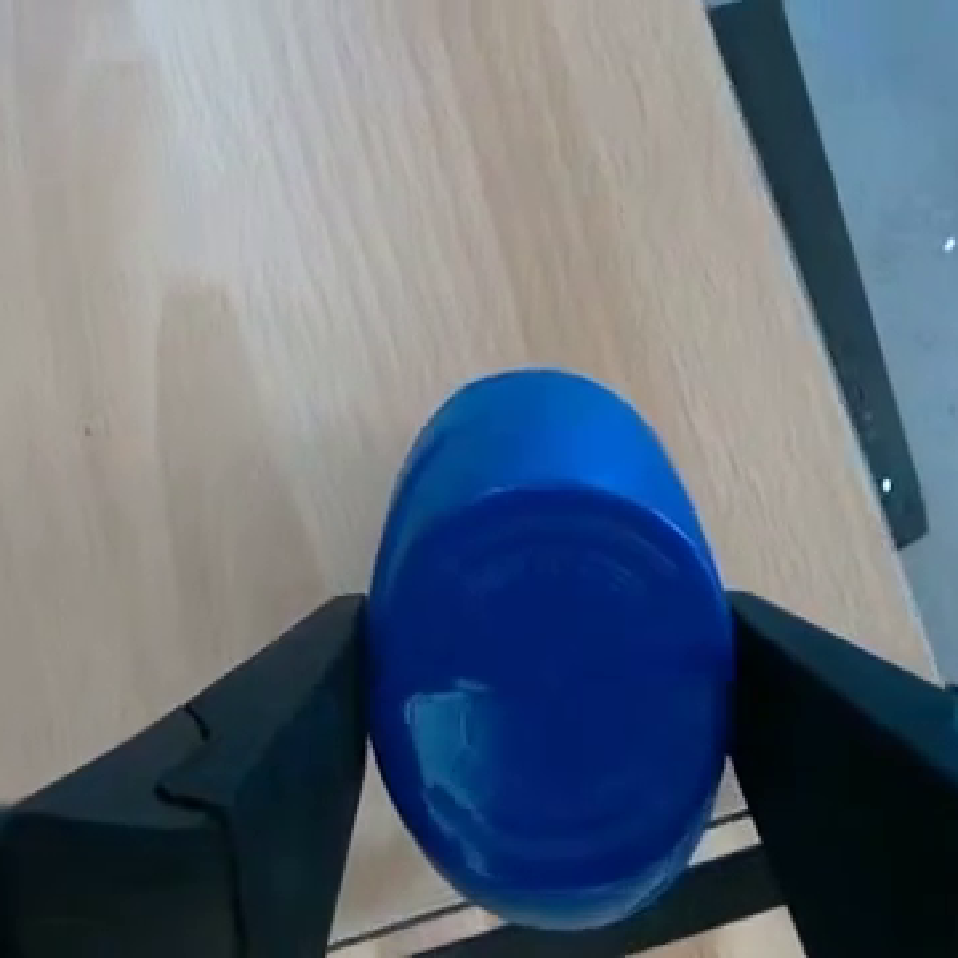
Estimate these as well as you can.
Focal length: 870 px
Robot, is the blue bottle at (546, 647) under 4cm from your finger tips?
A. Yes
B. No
A

